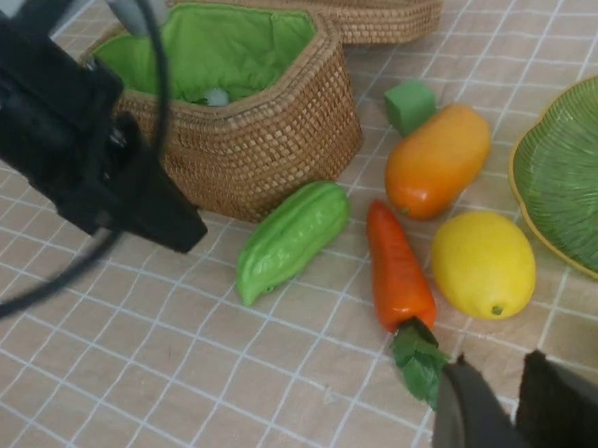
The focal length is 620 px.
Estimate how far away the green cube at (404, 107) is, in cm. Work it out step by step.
True span ≈ 4.6 cm
Edge pixels: (388, 120), (429, 89)
Span in the image = √((429 − 388)² + (120 − 89)²) = 51 px
Distance = focal length × true span / span in the image = 620 × 4.6 / 51 = 55.9 cm
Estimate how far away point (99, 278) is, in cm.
59.9
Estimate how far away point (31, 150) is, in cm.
29.4
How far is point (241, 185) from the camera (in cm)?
54.4
